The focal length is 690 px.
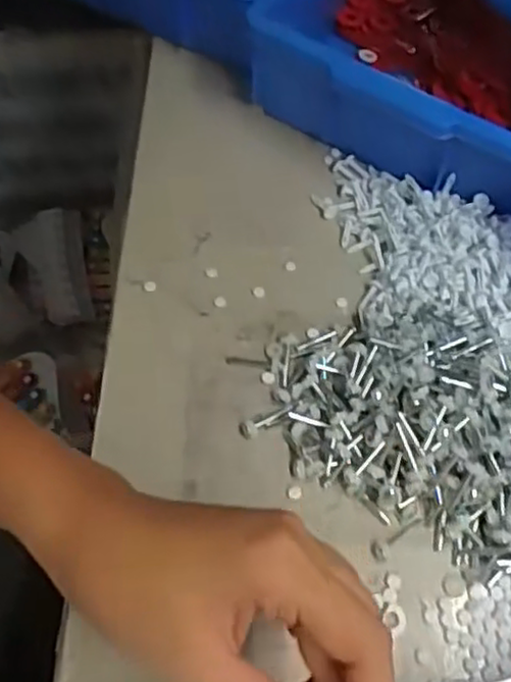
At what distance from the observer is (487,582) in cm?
38.9

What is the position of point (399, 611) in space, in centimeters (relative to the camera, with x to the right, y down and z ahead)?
(7.7, 14.1, 38.4)

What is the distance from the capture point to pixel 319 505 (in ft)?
1.348

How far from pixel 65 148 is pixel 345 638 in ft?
3.483

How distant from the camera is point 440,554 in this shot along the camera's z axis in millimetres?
394

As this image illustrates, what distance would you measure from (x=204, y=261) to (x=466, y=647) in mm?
277

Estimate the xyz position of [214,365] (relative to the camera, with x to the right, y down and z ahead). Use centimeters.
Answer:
(-2.5, 1.4, 45.0)

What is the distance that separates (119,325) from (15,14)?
0.779m

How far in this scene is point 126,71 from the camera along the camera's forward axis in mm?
1002

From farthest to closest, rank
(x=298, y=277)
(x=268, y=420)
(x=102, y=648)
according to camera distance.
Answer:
(x=298, y=277) → (x=268, y=420) → (x=102, y=648)

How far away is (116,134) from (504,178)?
2.689ft

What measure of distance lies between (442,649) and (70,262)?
0.980 m

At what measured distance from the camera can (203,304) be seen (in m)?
0.463

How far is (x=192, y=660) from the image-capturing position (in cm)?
27.7

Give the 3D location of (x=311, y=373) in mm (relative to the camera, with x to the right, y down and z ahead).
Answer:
(35, 19, 431)

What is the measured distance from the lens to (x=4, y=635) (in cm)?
54.6

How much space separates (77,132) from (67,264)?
8.95 inches

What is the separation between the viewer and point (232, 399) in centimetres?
43.9

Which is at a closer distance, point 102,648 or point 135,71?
point 102,648

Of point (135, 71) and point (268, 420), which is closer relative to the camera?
point (268, 420)

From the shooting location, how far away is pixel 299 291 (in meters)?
0.470

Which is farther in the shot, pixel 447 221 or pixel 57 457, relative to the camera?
pixel 447 221

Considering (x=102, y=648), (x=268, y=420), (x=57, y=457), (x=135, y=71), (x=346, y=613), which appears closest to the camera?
(x=346, y=613)
